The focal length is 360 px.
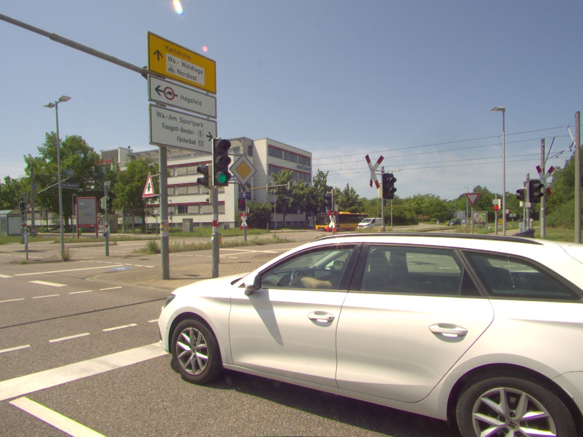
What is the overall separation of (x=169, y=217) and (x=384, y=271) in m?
63.3

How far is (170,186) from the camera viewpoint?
62477 mm

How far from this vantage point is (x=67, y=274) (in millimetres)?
11642

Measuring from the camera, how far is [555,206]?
40762 mm

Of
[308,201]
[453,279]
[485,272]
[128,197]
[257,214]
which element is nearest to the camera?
[485,272]

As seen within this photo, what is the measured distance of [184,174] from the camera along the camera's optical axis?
200 ft

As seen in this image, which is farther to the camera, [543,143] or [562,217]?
[562,217]

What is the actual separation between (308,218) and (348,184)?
16830 mm

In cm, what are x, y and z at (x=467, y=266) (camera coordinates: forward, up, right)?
(244, -32, 120)

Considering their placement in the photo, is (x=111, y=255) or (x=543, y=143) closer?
(x=111, y=255)

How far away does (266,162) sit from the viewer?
61296 millimetres

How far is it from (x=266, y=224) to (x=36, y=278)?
44.9 metres

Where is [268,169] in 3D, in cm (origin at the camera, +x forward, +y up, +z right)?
(6156, 814, -393)

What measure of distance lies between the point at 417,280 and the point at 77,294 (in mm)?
7716

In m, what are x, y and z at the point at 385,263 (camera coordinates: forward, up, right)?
(2.98, -0.36, 0.79)

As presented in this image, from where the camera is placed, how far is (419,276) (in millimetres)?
3720

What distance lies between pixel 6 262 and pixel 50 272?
572cm

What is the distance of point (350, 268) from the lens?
2.93m

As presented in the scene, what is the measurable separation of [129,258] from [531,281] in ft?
56.9

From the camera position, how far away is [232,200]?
184 feet

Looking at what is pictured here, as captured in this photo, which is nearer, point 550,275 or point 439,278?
point 550,275

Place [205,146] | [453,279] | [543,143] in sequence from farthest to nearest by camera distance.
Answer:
[543,143], [205,146], [453,279]

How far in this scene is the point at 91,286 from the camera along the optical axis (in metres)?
9.36
